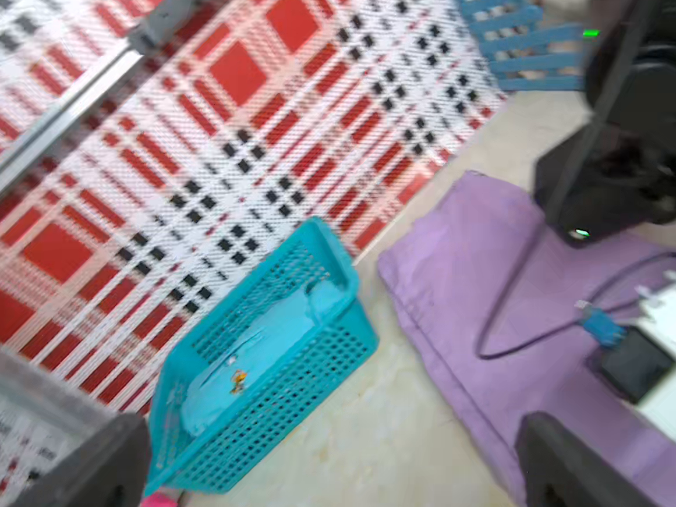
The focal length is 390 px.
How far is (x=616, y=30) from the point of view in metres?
0.187

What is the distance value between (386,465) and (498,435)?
0.117 meters

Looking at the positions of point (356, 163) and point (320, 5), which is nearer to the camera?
point (320, 5)

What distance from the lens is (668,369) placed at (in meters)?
0.211

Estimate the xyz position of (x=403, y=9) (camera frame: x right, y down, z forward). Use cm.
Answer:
(11.1, -39.0, 63.5)

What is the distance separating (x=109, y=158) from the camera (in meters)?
0.547

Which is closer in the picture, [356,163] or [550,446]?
[550,446]

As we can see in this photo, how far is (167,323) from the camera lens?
671 mm

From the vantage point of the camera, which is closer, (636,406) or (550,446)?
(550,446)

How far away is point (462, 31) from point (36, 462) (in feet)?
3.008

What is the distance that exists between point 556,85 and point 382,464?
1.842ft

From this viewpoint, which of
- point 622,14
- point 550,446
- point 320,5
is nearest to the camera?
point 550,446

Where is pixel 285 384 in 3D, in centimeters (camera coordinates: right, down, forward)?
(-6.3, 14.2, 47.5)

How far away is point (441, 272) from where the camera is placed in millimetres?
509

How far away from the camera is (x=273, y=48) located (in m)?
0.582

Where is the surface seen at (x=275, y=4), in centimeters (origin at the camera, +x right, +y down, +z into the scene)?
(-9.6, -35.4, 55.9)

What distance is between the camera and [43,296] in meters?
0.578

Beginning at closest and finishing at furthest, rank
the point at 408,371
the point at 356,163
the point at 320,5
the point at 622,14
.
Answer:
the point at 622,14 → the point at 408,371 → the point at 320,5 → the point at 356,163

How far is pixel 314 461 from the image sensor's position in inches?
18.62

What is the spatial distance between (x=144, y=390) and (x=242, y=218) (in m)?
0.329

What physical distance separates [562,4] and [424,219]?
318mm

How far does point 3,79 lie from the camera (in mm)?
465

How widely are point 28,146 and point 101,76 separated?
125 mm
